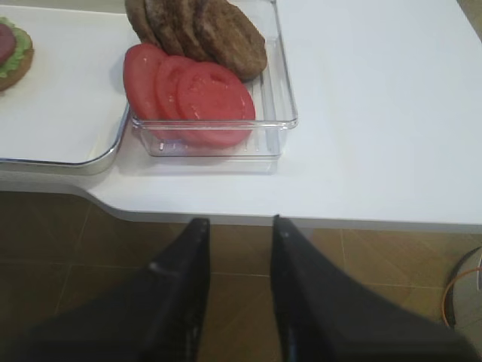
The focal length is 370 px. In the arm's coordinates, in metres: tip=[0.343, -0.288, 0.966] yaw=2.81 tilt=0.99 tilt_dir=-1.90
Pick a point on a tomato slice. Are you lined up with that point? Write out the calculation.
Tomato slice: pixel (175, 65)
Where the gripper would land if lowered straight down: (241, 337)
Gap right in the image ≈ -0.058 m
Gap up in the image ≈ 0.208 m
Image right, in the arm's axes = (cos(yaw), sin(yaw)) = (cos(2.81), sin(2.81)) = (-0.946, 0.326)
Image up, in the arm's axes = (-sin(yaw), cos(yaw)) = (-0.326, -0.946)
Move = gap right × image right + gap up × image up = -0.058 × (-0.946, 0.326) + 0.208 × (-0.326, -0.946) = (-0.013, -0.216) m
Target = tip + move = (0.343, -0.288) + (-0.013, -0.216) = (0.330, -0.504) m
Distance to move = √((-0.013)² + (-0.216)²) = 0.216 m
Lined up (within 0.02 m)? 0.216 ≥ 0.02, so no
